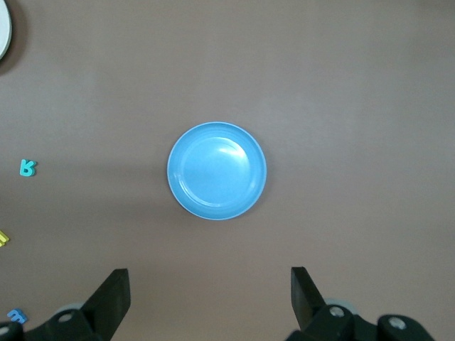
claw tip to the blue plate seen at column 217, row 167 distance:
0.409 m
